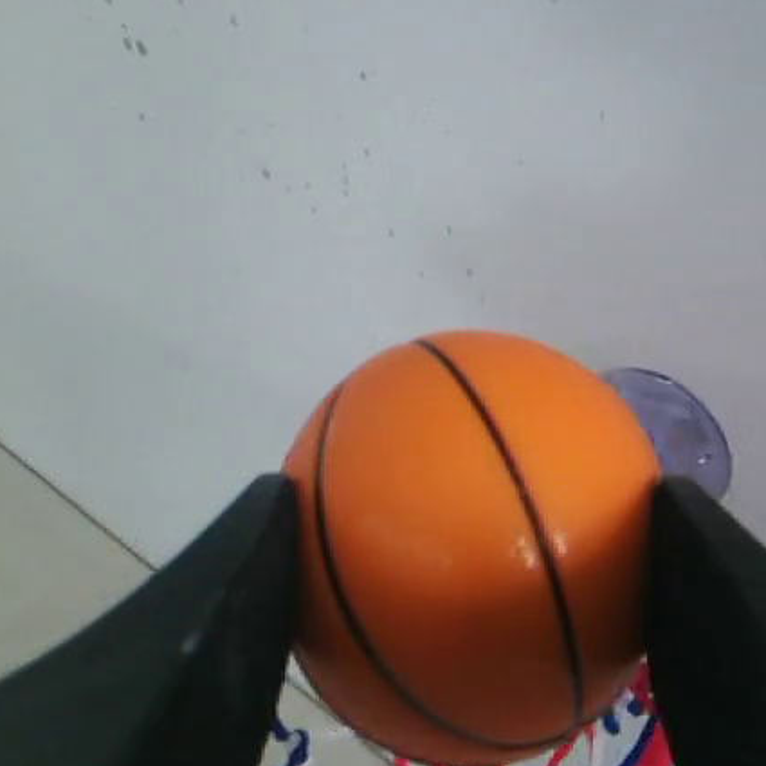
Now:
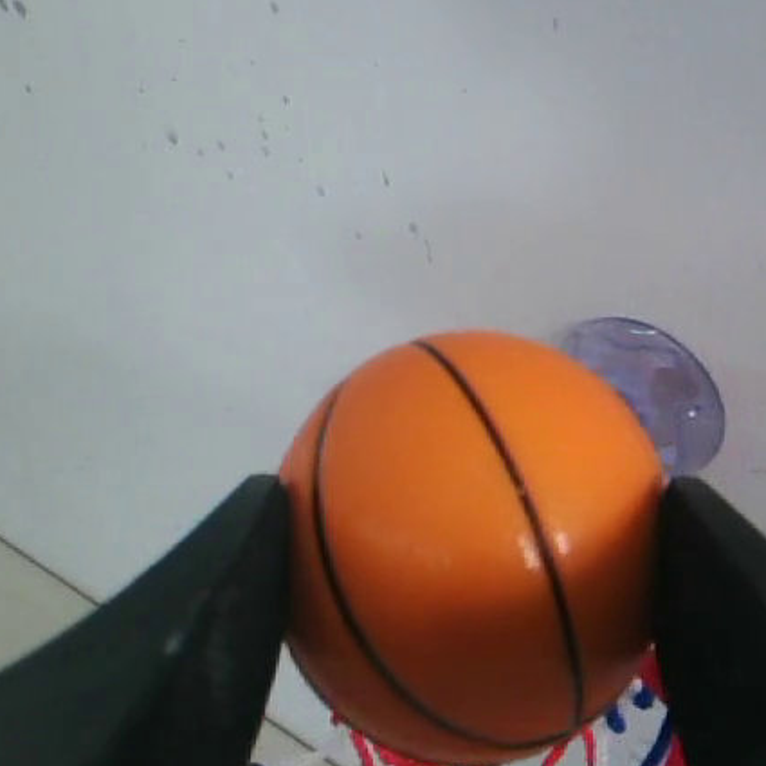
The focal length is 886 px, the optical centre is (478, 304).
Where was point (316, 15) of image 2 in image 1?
[397, 84]
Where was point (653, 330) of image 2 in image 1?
[669, 381]
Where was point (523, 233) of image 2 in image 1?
[564, 286]
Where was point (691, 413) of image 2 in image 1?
[701, 460]
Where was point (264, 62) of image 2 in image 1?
[349, 118]
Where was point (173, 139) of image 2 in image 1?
[266, 174]
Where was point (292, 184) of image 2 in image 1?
[366, 223]
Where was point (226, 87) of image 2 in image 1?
[315, 135]
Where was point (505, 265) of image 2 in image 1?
[547, 313]
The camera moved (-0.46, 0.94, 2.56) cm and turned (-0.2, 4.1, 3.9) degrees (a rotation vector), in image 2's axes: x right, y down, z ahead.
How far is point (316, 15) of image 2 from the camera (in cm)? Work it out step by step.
Match in image 1: (397, 84)
Lens distortion: small
Corrected for the turn = (397, 84) rotated by (0.2, -4.1, -3.9) degrees = (317, 87)
Disparity in y = 87 - 15 = 72 px
Pixels from centre = 87 - 304 = -217 px
Depth = (focal length * move down - pixels from centre * move ahead) / disparity = (886 * 0.94 - (-217) * 2.56) / 72 = (832.84 - (-555.52)) / 72 = 1388.36 / 72 = 19.3 cm
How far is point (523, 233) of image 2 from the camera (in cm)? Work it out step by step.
Match in image 1: (564, 286)
Lens distortion: small
Corrected for the turn = (564, 286) rotated by (0.2, -4.1, -3.9) degrees = (499, 279)
Disparity in y = 279 - 233 = 46 px
Pixels from centre = 279 - 304 = -25 px
Depth = (focal length * move down - pixels from centre * move ahead) / disparity = (886 * 0.94 - (-25) * 2.56) / 46 = (832.84 - (-64)) / 46 = 896.84 / 46 = 19.5 cm
